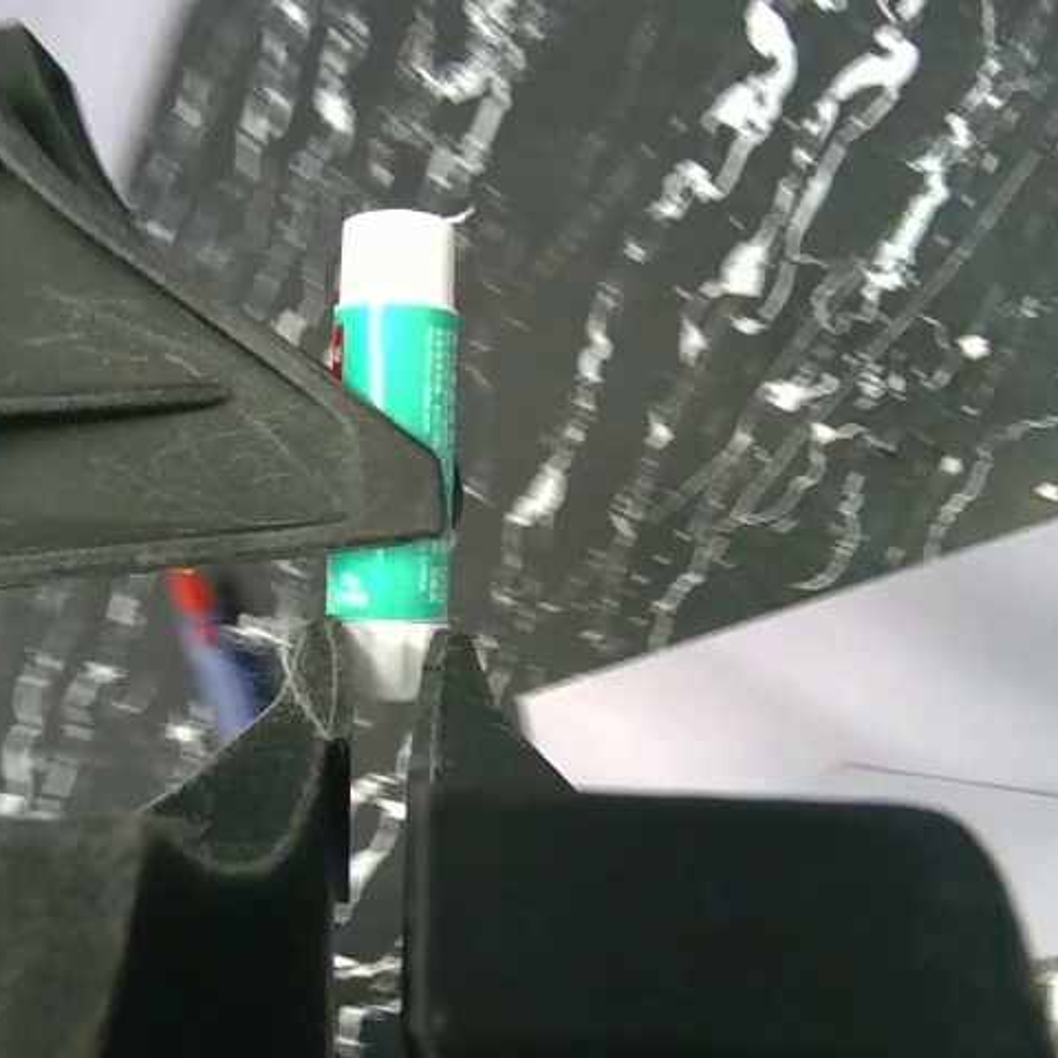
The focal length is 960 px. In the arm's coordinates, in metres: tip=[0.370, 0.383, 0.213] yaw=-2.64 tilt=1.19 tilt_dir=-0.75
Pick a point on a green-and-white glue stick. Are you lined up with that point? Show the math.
Green-and-white glue stick: pixel (397, 320)
Going straight down, the gripper lands at: (798, 690)
Gap right in the image ≈ 0.012 m, after correcting for the viewing angle (in raw pixels, the point is left of the landing spot)
Gap up in the image ≈ 0.047 m
Image right, in the arm's axes = (cos(yaw), sin(yaw)) = (cos(-2.64), sin(-2.64)) = (-0.877, -0.481)
Image up, in the arm's axes = (-sin(yaw), cos(yaw)) = (0.481, -0.877)
Move = gap right × image right + gap up × image up = 0.012 × (-0.877, -0.481) + 0.047 × (0.481, -0.877) = (0.012, -0.047) m
Target = tip + move = (0.370, 0.383) + (0.012, -0.047) = (0.382, 0.336) m
Length of the move = √(0.012² + (-0.047)²) = 0.049 m
Lined up (within 0.02 m)? 0.049 ≥ 0.02, so no
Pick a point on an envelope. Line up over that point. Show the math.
Envelope: pixel (1048, 688)
Going straight down, the gripper lands at: (798, 690)
Gap right in the image ≈ 0.068 m
Gap up in the image ≈ -0.002 m
Image right, in the arm's axes = (cos(yaw), sin(yaw)) = (cos(-2.64), sin(-2.64)) = (-0.877, -0.481)
Image up, in the arm's axes = (-sin(yaw), cos(yaw)) = (0.481, -0.877)
Move = gap right × image right + gap up × image up = 0.068 × (-0.877, -0.481) + (-0.002) × (0.481, -0.877) = (-0.061, -0.031) m
Target = tip + move = (0.370, 0.383) + (-0.061, -0.031) = (0.309, 0.352) m
Length of the move = √((-0.061)² + (-0.031)²) = 0.068 m
Lined up to begin with (within 0.02 m)? 0.068 ≥ 0.02, so no
